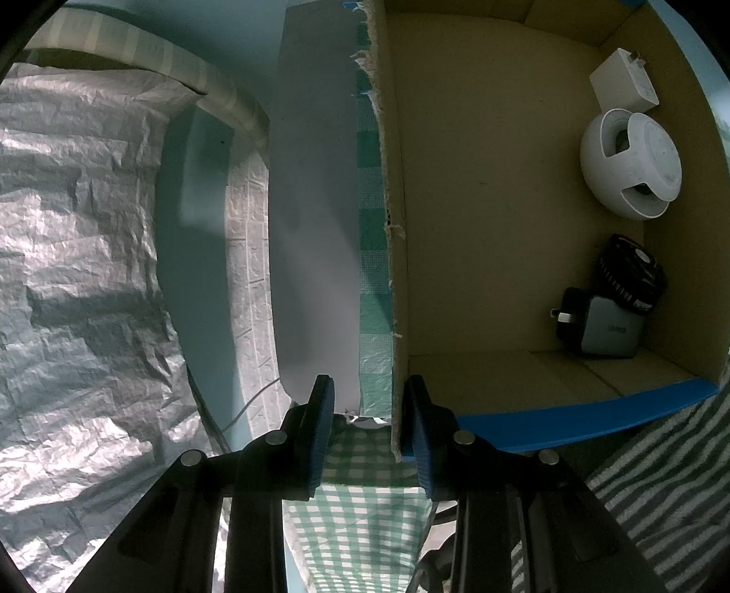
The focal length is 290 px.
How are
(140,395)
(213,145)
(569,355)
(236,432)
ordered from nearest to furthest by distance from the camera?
(569,355), (140,395), (213,145), (236,432)

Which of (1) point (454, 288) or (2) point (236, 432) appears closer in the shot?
(1) point (454, 288)

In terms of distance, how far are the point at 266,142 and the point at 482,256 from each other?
0.332 m

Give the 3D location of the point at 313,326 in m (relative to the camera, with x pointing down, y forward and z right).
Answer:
(0.022, 0.210, -0.038)

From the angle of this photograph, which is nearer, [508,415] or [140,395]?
[508,415]

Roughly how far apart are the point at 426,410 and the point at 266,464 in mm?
54

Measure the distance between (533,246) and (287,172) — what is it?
0.185 metres

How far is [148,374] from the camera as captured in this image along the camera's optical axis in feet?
0.721

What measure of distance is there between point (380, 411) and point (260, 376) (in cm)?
50.2

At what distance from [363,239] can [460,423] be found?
5.28 inches

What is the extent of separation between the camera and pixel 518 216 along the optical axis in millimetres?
172

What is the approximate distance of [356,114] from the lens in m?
0.180

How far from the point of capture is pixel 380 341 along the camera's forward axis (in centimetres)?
20.4

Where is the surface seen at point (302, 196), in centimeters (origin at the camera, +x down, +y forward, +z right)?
(-7.2, 19.6, -4.5)

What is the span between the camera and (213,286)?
468 millimetres

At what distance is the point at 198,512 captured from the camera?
49mm

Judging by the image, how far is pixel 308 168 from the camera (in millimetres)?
192

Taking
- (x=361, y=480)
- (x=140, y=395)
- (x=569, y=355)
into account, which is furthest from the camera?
(x=361, y=480)

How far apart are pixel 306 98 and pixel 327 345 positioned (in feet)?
0.639

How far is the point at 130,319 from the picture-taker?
0.223 meters

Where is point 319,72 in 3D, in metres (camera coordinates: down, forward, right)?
(-0.181, 0.177, -0.037)

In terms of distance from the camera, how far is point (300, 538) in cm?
66.8

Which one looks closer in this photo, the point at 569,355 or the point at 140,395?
the point at 569,355
